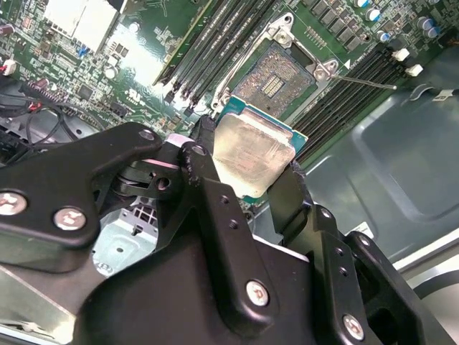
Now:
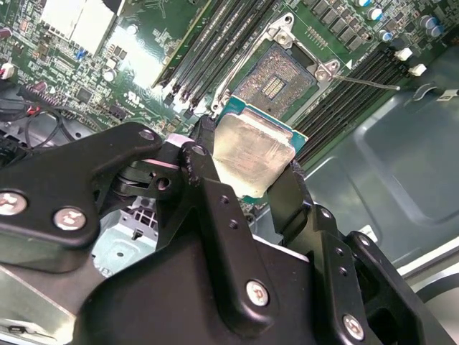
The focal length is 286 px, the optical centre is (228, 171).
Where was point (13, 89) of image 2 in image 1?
[15, 85]
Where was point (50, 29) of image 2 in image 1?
[53, 27]
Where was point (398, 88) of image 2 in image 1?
[395, 87]
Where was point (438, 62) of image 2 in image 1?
[434, 62]
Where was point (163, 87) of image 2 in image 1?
[163, 85]
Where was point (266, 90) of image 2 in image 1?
[265, 89]
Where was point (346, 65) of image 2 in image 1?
[345, 64]
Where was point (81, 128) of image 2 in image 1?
[82, 125]
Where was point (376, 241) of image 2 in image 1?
[373, 238]
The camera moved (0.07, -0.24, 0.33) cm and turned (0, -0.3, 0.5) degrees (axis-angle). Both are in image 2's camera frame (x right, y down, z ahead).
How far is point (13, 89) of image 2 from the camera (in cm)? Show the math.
Same point in image 1: (15, 85)
Lens distortion: small
With the camera's turn undone = (15, 85) rotated by (0, 0.3, -0.5) degrees = (17, 87)
Parallax in x = 17 − 13 = 4 px, too small to triangulate
Depth ≈ 25.9 cm
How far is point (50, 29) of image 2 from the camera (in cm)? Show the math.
Same point in image 1: (53, 27)
Lens distortion: small
With the camera's turn undone = (53, 27) rotated by (0, 0.3, -0.5) degrees = (54, 29)
Parallax in x = 54 − 50 = 4 px, too small to triangulate
Depth ≈ 22.1 cm
